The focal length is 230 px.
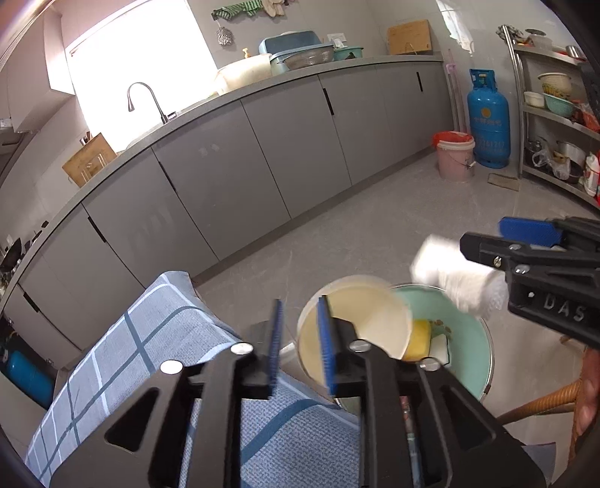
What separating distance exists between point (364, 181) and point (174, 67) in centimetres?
143.5

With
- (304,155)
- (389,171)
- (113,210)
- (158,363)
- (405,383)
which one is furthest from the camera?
(389,171)

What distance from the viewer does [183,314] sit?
274 millimetres

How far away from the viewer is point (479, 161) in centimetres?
115.4

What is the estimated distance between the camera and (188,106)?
3.794 feet

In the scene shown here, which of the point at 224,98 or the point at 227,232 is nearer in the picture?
the point at 224,98

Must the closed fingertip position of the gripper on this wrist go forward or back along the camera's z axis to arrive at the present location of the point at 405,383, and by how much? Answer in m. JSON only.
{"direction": "back", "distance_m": 0.070}

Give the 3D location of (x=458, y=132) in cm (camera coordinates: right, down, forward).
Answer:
(96.9, -68.2, 101.5)

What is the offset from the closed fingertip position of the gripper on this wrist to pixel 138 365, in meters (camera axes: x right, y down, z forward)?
(-0.203, 0.118, 0.085)

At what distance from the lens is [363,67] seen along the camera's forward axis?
37.40 inches

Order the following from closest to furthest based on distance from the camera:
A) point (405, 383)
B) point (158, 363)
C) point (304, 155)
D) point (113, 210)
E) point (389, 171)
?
point (405, 383), point (158, 363), point (113, 210), point (304, 155), point (389, 171)

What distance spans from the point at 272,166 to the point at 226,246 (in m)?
0.446

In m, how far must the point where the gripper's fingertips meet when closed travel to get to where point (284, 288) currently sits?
0.841

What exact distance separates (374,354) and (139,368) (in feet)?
0.950

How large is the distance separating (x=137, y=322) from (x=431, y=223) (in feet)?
3.636

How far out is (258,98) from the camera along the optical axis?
2.794 ft

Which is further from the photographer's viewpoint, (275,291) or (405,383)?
(275,291)

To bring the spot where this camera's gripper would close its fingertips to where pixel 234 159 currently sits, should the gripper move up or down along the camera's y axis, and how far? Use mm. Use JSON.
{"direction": "up", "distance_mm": 416}

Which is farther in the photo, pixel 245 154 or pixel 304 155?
pixel 304 155

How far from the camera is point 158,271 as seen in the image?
996 millimetres

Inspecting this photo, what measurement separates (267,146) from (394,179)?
832mm

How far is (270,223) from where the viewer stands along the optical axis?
1162 millimetres

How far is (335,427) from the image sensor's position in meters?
0.128

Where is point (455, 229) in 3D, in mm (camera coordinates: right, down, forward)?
(704, -78, 858)

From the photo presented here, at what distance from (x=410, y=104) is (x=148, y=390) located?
1692mm

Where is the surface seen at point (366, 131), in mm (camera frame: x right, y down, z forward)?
(392, -647, 1152)

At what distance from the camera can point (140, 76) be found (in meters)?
0.906
